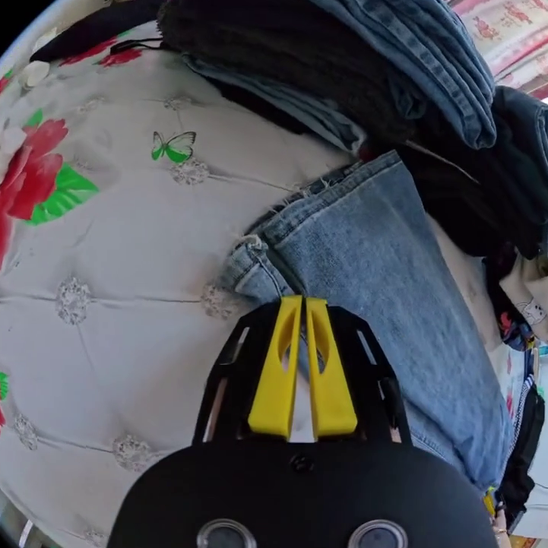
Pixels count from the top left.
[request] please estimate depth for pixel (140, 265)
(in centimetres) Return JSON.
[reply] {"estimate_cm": 15.2}
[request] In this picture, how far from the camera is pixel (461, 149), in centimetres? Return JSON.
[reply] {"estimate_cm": 20.5}
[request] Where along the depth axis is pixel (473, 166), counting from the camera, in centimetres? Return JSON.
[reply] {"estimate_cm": 21.9}
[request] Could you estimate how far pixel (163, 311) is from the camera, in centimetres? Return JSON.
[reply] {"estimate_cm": 15.0}
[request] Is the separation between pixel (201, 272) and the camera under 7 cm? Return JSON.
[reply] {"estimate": false}
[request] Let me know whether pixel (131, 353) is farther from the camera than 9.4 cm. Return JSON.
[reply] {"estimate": true}
